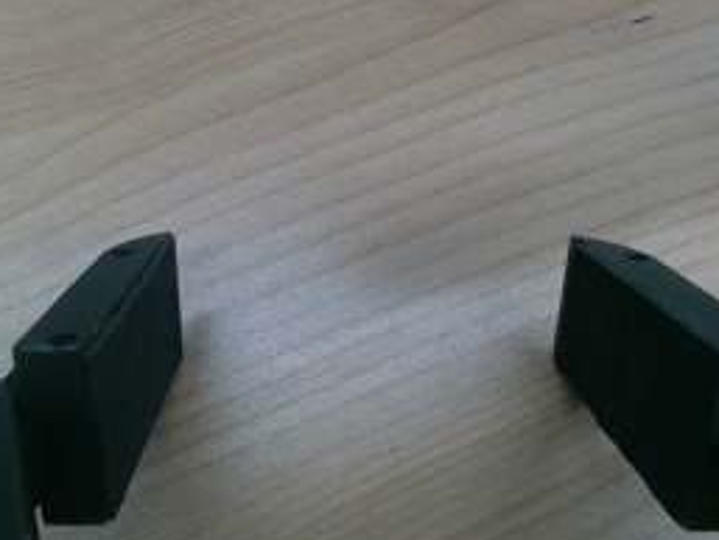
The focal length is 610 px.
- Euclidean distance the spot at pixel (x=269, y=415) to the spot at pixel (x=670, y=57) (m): 0.123
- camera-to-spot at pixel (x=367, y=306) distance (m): 0.111
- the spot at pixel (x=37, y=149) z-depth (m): 0.121
